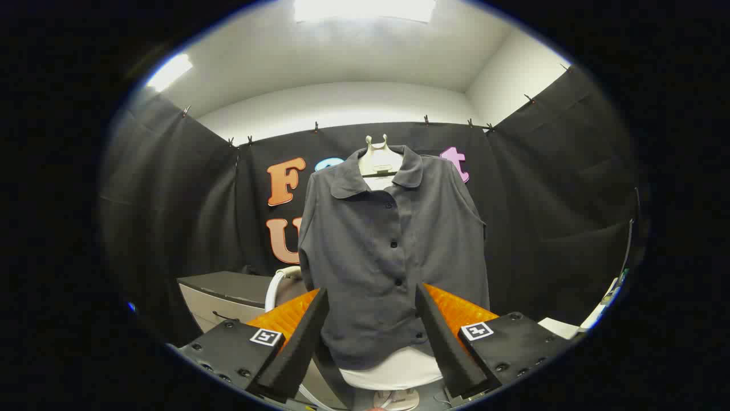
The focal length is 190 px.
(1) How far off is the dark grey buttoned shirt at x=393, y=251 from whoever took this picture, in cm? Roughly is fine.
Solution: Close to 38 cm.
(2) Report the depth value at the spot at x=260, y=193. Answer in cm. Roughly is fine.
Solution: The depth is 106 cm.
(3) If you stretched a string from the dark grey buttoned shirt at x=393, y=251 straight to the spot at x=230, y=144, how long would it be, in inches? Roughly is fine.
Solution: About 56 in.
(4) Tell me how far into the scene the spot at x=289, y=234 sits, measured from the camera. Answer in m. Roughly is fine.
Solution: It's roughly 1.01 m from the lens.
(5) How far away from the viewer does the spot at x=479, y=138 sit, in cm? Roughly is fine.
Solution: Close to 110 cm.
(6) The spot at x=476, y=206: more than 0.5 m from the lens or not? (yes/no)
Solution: yes
